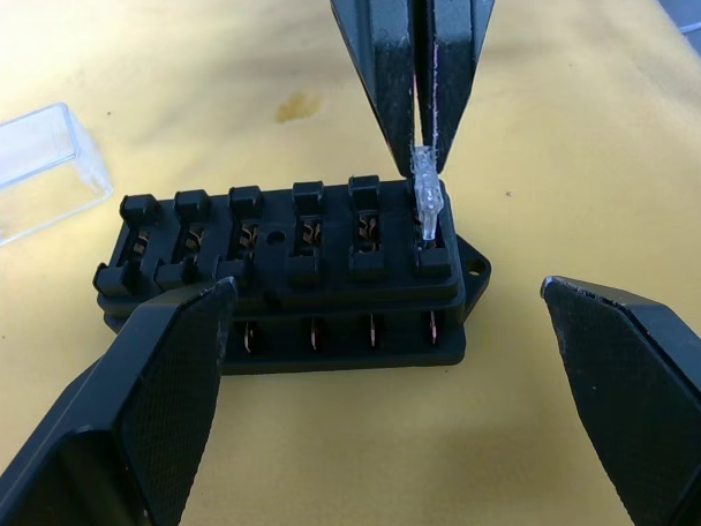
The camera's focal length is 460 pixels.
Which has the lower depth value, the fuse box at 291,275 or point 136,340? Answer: Point 136,340
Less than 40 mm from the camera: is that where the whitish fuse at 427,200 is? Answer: No
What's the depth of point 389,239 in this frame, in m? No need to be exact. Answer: 0.10 m
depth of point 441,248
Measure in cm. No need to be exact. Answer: 10 cm
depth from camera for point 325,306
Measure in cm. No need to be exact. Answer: 10 cm
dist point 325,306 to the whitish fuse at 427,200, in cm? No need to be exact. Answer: 3 cm
